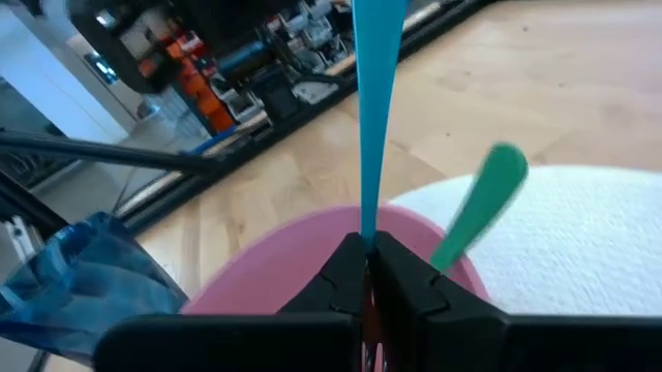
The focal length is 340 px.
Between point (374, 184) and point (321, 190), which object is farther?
point (321, 190)

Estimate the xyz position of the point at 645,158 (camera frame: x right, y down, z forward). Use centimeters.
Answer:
(18.8, -1.8, 19.9)

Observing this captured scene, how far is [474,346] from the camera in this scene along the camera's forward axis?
42 millimetres

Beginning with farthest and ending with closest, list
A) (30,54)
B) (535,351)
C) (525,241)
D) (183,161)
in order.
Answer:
1. (30,54)
2. (183,161)
3. (525,241)
4. (535,351)

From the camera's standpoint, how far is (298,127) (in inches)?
19.51

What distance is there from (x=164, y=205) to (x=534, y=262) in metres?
0.46

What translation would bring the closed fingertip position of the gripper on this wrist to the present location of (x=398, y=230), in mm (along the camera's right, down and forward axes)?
(20, 1, 45)

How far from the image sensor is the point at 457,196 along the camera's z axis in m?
0.24

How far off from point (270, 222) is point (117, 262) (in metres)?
0.15

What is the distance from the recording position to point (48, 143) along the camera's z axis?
1.311 feet

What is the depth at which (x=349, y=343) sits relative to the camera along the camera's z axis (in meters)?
0.04

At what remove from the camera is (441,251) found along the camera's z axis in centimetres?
12.6

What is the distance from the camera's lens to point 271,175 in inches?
16.62

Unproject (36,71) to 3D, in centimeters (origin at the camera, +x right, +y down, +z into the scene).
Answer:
(-344.8, -136.0, 387.8)

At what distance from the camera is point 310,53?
2027 mm

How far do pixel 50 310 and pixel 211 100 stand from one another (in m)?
2.33

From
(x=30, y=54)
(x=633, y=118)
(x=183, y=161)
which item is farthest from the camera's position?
(x=30, y=54)

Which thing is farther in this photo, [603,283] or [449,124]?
[449,124]

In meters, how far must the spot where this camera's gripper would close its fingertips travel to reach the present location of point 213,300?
0.11

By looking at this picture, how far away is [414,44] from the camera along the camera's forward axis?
0.51 meters

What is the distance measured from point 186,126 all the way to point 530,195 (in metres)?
2.59

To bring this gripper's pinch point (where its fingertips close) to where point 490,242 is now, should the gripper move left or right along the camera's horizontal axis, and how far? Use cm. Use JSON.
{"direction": "right", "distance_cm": 8.6}

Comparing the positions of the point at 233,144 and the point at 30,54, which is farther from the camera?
the point at 30,54

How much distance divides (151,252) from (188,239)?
6.2 cm

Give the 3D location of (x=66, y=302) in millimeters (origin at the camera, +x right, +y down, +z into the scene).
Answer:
(-155, 67, 194)

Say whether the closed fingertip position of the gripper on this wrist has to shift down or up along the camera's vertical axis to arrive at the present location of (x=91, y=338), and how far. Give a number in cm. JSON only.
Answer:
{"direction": "down", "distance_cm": 7.5}

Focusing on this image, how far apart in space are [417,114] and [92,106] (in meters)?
5.04
